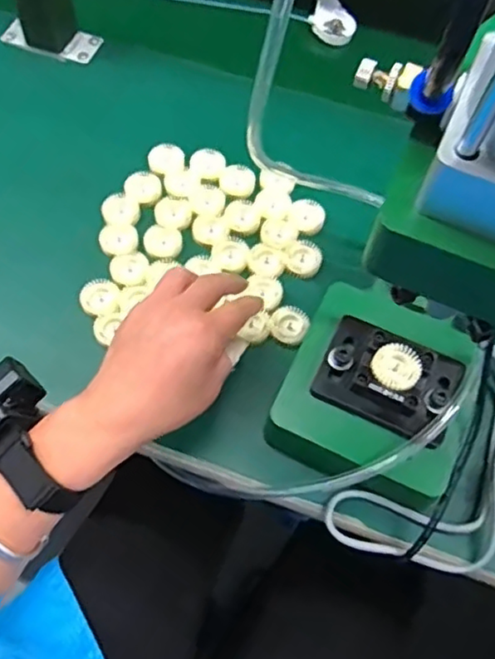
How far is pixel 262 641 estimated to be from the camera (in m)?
0.613

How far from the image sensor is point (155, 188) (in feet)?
1.793

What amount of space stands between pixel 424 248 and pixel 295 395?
215mm

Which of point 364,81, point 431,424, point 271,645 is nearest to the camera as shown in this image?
point 364,81

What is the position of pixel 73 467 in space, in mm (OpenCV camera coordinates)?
(-104, 82, 368)

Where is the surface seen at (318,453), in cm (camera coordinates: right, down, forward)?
(4.8, 8.4, 42.3)

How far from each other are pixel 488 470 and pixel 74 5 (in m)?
0.586

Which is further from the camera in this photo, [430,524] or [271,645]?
[271,645]

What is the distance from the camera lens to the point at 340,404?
0.426 meters

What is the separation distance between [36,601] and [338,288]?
15.89 inches

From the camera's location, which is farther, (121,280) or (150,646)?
(150,646)

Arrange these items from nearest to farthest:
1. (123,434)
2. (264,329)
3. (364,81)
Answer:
(364,81)
(123,434)
(264,329)

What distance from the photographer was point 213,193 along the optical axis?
55.1cm

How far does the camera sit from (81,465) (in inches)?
14.56

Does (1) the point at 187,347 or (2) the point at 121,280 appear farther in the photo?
(2) the point at 121,280

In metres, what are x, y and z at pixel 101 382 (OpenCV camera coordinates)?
(-0.093, 0.034, 0.395)

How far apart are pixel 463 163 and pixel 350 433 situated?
0.252 m

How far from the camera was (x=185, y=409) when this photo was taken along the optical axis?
15.57 inches

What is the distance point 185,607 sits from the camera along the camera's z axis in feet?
2.130

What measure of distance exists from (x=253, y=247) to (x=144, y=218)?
101 mm

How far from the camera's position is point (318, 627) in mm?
595

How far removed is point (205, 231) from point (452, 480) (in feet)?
0.919

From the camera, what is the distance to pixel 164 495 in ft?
2.227
